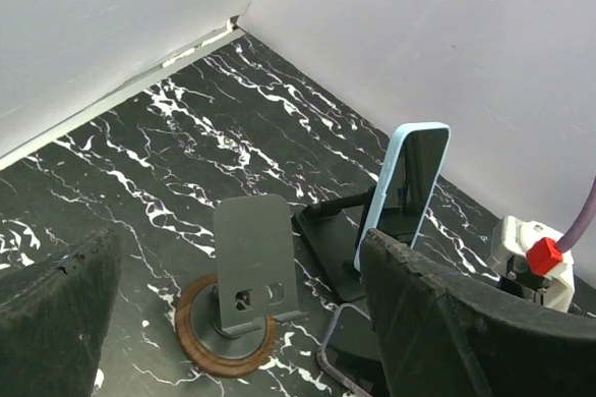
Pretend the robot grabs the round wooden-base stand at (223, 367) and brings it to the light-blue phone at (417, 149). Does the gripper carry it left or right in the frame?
right
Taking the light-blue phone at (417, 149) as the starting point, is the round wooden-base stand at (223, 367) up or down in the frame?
down
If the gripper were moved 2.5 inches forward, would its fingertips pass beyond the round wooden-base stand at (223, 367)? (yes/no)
yes
